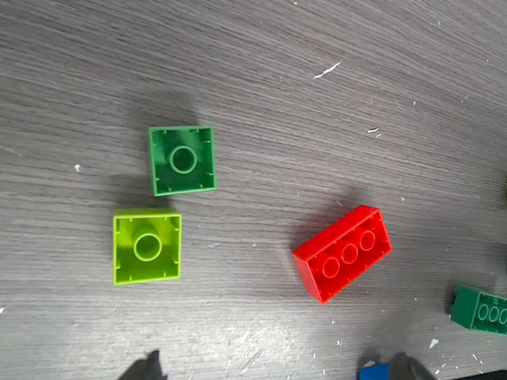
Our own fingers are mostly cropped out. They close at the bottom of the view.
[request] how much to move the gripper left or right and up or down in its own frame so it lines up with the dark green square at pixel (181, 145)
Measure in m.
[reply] Go 0.045 m to the left and 0.027 m up.
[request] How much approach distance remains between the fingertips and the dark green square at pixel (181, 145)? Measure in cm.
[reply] Around 10.4 cm forward.
